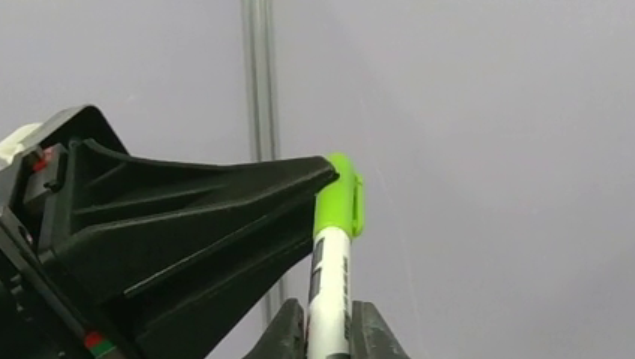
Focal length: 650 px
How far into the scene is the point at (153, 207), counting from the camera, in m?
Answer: 0.209 metres
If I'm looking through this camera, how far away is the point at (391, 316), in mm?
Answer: 850 millimetres
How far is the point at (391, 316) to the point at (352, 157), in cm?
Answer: 21.8 centimetres
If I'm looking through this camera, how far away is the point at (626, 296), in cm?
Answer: 68.0 centimetres
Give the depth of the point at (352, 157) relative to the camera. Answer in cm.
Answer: 87.1 centimetres
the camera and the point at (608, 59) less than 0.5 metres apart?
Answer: no
